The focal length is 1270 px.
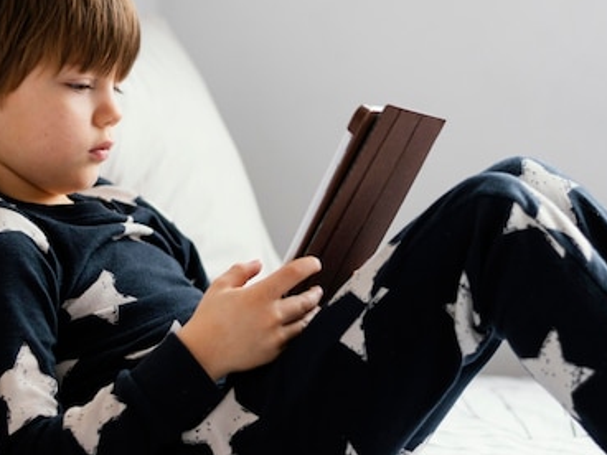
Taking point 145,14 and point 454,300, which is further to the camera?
point 145,14

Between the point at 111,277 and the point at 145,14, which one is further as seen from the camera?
the point at 145,14

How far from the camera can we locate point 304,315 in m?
1.15

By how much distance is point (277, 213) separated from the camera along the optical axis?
2313mm

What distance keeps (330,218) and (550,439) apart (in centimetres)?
55

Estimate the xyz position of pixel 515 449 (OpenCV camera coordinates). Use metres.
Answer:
(0.24, 0.26, 1.47)

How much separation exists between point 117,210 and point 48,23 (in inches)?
9.6

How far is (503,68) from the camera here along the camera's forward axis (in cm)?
217

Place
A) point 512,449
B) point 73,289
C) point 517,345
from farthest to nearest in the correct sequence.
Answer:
point 512,449, point 73,289, point 517,345

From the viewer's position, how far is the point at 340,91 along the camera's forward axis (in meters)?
2.25

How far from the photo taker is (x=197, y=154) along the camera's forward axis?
1.72 m

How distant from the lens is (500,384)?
6.16ft

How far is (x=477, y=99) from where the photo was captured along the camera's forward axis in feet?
7.18

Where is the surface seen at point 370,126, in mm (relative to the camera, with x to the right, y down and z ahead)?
(60, -91, 1145)

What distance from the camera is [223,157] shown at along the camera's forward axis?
1784mm

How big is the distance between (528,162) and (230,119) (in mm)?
1201

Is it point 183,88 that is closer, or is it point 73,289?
point 73,289

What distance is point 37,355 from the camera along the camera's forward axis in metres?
1.12

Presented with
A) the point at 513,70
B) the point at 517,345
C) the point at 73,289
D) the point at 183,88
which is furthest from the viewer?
the point at 513,70

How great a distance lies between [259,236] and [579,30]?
2.36 feet

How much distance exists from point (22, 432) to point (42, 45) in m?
0.40

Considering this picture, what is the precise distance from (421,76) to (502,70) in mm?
139

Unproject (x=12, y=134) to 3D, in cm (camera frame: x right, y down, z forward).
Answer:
(-30, -10, 128)
